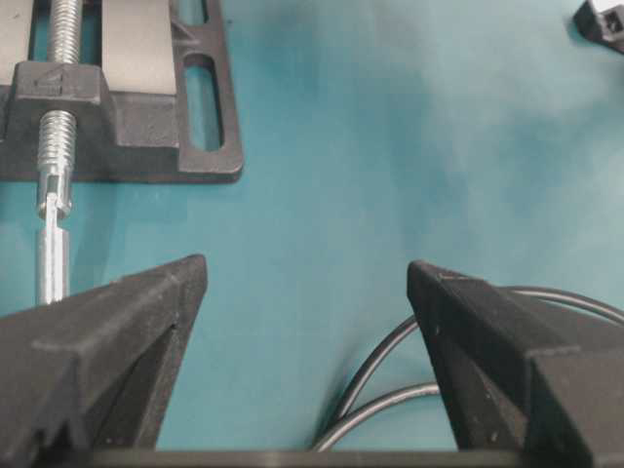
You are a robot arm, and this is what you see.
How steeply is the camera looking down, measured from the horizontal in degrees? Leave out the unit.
53

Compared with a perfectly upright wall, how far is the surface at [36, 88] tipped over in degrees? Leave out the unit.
85

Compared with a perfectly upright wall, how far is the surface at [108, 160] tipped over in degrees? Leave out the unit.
2

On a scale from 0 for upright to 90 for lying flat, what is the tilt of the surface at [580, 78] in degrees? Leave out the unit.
90

